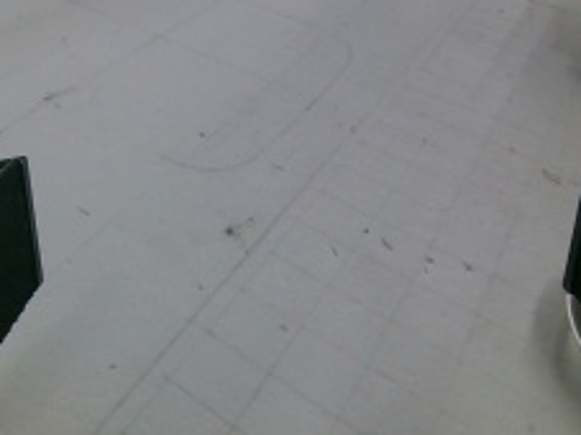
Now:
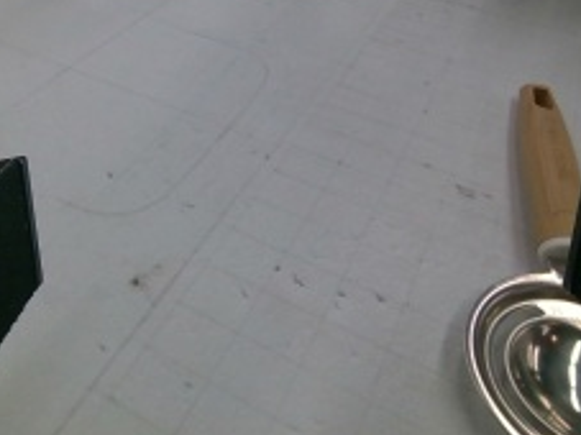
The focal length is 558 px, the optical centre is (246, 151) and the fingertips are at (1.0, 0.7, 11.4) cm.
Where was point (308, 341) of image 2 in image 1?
[398, 299]
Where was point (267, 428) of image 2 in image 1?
[360, 373]
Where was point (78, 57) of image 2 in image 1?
[167, 28]
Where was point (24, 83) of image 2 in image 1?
[117, 47]
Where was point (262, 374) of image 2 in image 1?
[354, 325]
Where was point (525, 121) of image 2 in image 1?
out of view
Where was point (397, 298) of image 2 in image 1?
[486, 268]
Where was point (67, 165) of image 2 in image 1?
[161, 123]
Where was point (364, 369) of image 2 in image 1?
[455, 330]
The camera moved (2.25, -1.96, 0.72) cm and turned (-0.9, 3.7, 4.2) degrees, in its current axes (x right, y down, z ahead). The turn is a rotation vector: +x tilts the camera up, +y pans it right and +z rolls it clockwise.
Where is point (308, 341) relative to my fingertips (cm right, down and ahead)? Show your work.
Match in image 1: (398, 299)
Lens distortion: small
With the camera's turn undone = (398, 299) rotated by (0.9, -3.7, -4.2) degrees = (369, 277)
Shift in y = 277 - 341 = -64 px
Pixels from centre = 277 - 151 = 126 px
Depth = (focal length * move down - pixels from centre * move ahead) / shift = (558 * (-1.96) - 126 * 0.72) / (-64) = (-1093.68 - 90.72) / (-64) = -1184.4 / (-64) = 18.5 cm
Right of the camera = (x - centre x) * depth / focal length = (308 - 246) * 18.5 / 558 = 2.1 cm
Down from the camera = (y - centre y) * depth / focal length = (341 - 151) * 18.5 / 558 = 6.3 cm
From the fingertips = (right, down, depth) - fingertips = (2.1, 6.3, 18.5) - (1.0, 0.7, 11.4) = (1.1, 5.6, 7.1) cm
If I closed now, would that point be between the fingertips? no
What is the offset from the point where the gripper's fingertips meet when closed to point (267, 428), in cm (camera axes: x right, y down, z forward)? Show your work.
Match in image 1: (360, 373)
Lens distortion: small
With the camera's turn undone = (360, 373) rotated by (0.9, -3.7, -4.2) degrees = (338, 353)
Shift in y = 353 - 428 = -75 px
Pixels from centre = 353 - 151 = 202 px
Depth = (focal length * move down - pixels from centre * move ahead) / shift = (558 * (-1.96) - 202 * 0.72) / (-75) = (-1093.68 - 145.44) / (-75) = -1239.12 / (-75) = 16.5 cm
Right of the camera = (x - centre x) * depth / focal length = (267 - 246) * 16.5 / 558 = 0.6 cm
Down from the camera = (y - centre y) * depth / focal length = (428 - 151) * 16.5 / 558 = 8.2 cm
From the fingertips = (right, down, depth) - fingertips = (0.6, 8.2, 16.5) - (1.0, 0.7, 11.4) = (-0.4, 7.5, 5.1) cm
If I closed now, would that point be between the fingertips? no
